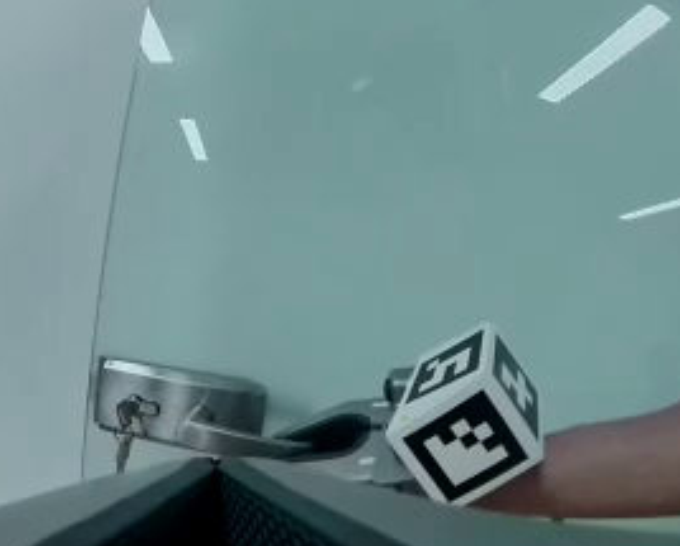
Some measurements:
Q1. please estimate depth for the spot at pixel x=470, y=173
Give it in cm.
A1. 38.1

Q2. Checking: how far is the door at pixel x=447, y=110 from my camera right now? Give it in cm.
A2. 38.1

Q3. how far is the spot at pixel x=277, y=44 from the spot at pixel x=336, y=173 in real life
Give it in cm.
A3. 15.5

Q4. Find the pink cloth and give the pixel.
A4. Pink cloth not visible

